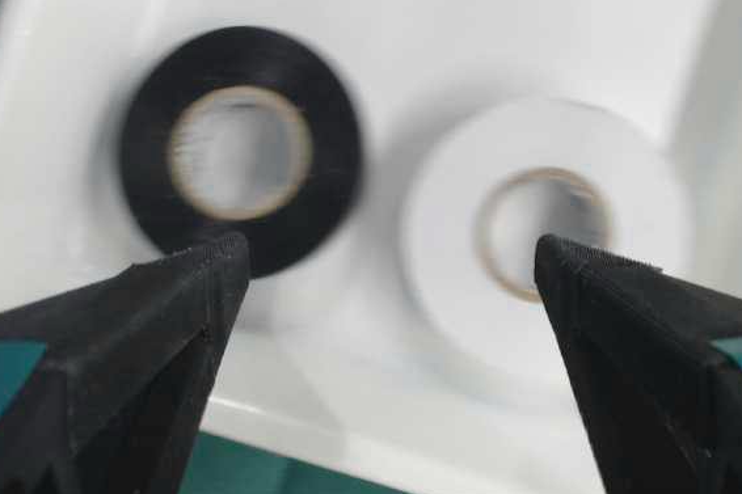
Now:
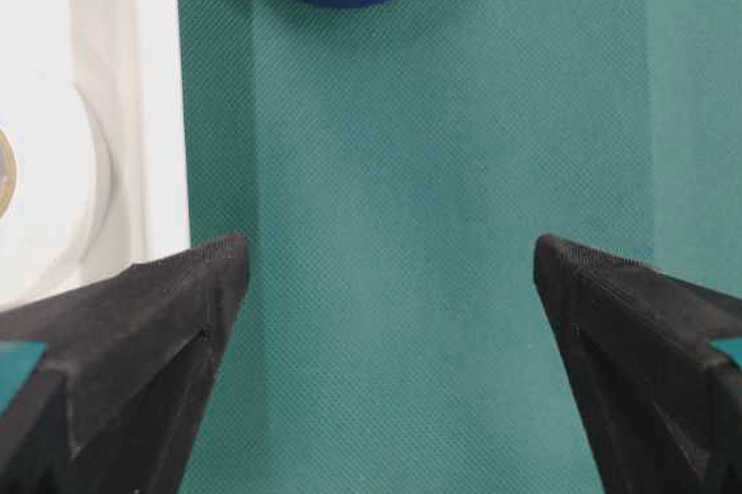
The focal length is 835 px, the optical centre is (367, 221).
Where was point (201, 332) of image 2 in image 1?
on the gripper
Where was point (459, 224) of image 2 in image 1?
out of view
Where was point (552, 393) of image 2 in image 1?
out of view
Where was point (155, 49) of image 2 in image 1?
out of view
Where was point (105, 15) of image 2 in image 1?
[710, 121]
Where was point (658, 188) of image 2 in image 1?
out of view
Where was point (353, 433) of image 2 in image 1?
out of view
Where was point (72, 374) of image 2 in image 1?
on the gripper
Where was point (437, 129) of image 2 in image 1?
out of view
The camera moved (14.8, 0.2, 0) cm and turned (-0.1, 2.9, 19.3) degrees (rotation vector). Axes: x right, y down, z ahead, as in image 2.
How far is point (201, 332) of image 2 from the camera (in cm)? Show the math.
In image 1: it moves with the camera, so can't triangulate
Depth ≈ 14.3 cm
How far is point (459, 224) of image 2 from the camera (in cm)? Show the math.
In image 1: out of view, so can't triangulate
Depth ≈ 24.3 cm
